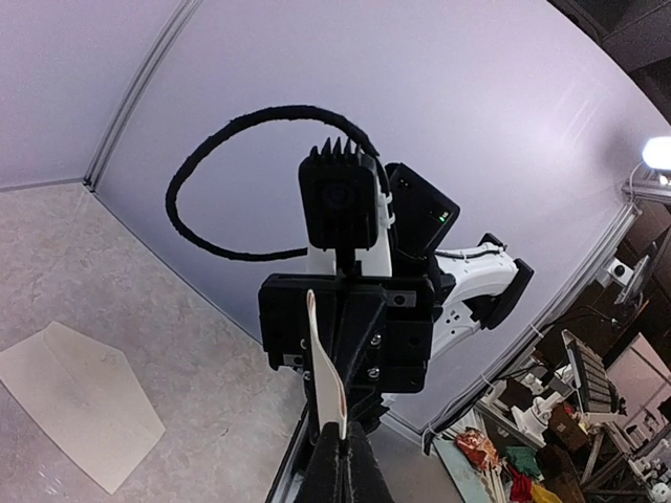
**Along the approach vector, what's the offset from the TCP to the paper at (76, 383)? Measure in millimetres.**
Approx. 200 mm

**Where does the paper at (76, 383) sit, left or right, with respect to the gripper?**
Left

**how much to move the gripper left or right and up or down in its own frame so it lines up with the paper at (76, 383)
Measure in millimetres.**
333 mm to the left / 226 mm down

